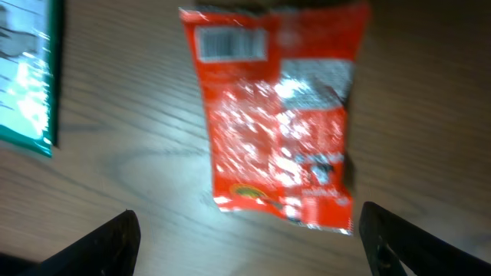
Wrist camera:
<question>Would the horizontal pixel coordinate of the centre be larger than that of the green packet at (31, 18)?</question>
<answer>yes</answer>
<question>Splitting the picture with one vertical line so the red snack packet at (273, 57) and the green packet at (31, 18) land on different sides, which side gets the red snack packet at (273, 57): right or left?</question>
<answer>right</answer>
